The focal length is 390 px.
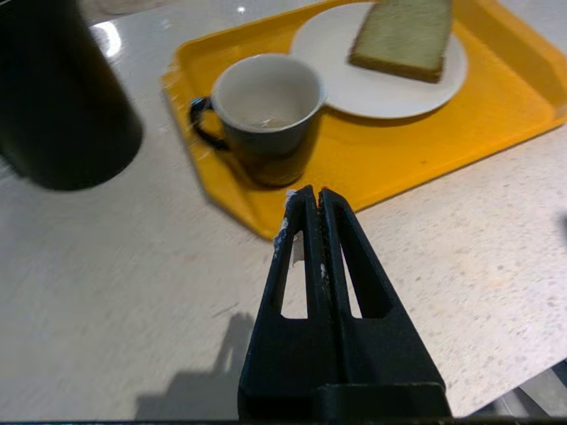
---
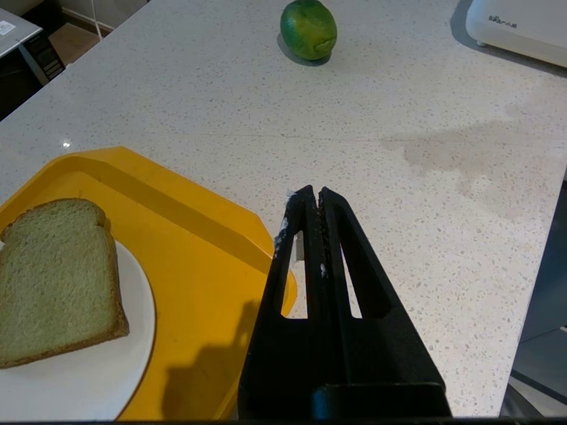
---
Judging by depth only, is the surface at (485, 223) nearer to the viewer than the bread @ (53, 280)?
No

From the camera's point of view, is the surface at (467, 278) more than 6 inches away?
Yes

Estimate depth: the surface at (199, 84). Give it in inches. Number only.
19.2

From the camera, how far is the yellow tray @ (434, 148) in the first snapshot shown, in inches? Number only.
16.4

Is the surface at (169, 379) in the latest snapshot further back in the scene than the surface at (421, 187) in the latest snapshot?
No

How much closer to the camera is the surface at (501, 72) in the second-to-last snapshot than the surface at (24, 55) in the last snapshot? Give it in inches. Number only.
38.3

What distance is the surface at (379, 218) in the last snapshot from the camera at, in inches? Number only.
15.3

